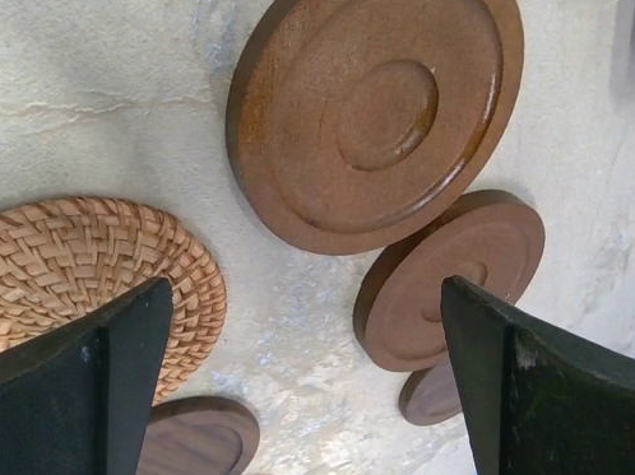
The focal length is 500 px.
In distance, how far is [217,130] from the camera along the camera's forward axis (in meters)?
0.151

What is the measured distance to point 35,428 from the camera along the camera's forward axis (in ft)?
0.246

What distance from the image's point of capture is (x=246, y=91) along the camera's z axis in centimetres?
13.6

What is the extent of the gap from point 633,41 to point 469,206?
0.101m

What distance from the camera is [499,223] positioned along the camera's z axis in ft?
0.765

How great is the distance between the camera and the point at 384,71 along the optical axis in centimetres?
15.9

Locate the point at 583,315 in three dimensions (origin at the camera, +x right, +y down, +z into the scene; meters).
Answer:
(0.200, 0.058, 0.377)

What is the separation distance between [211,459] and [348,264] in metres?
0.121

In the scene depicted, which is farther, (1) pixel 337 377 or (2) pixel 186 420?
(1) pixel 337 377

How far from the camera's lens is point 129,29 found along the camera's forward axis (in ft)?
0.404

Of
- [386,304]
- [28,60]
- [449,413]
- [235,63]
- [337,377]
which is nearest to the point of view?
[28,60]

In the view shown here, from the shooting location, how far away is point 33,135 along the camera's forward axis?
127 millimetres

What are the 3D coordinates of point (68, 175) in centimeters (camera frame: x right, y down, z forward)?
(-6.9, -1.7, 13.7)

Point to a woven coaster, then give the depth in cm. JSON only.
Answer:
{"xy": [47, 282], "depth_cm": 15.1}

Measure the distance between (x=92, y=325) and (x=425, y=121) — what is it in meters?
0.129

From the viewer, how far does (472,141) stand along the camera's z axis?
0.191m

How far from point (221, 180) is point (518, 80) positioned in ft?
0.369

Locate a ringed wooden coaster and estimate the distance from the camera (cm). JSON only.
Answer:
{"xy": [376, 92], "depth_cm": 16.2}
